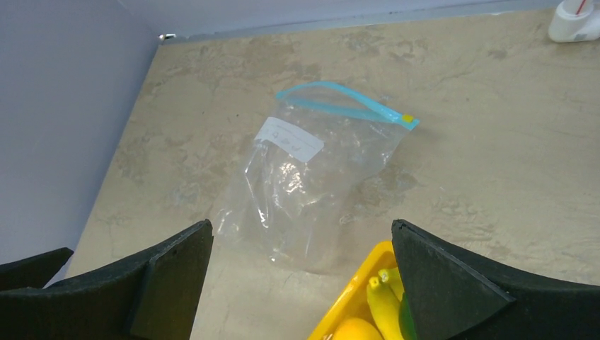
If the yellow tray at (x=351, y=306) were slid to the white label at (x=301, y=144), which way would it move in the image, down or up?
Answer:
up
which way from the jaws is the yellow tray at (x=351, y=306) in the image, right or left?
Answer:
right
